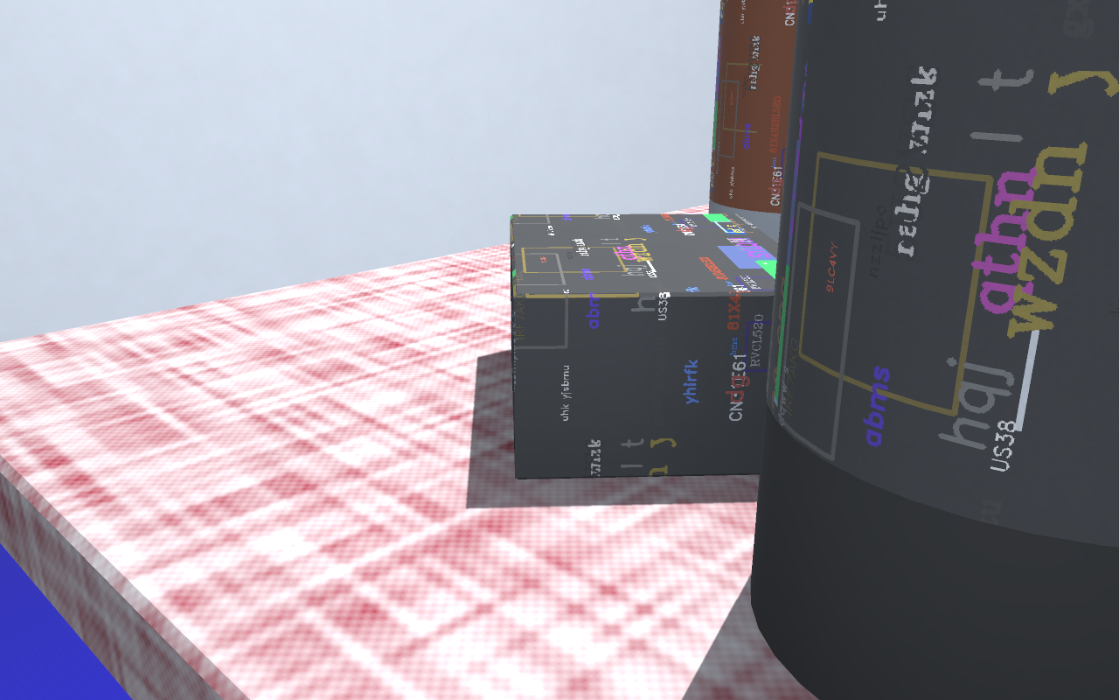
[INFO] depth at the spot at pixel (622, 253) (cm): 24.6
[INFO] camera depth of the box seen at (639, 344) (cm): 21.1
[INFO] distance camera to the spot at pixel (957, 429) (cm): 12.1
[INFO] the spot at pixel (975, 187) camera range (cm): 11.2
